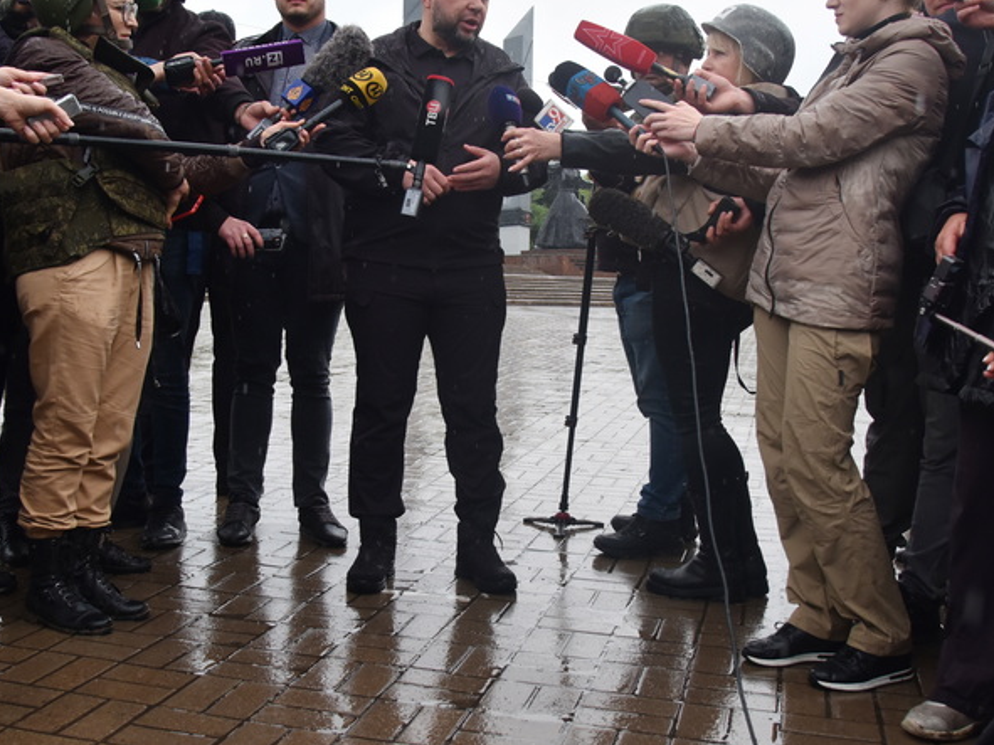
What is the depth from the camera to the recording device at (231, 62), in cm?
286.0
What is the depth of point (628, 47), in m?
2.885
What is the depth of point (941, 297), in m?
2.305
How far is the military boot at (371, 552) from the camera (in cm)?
313.0
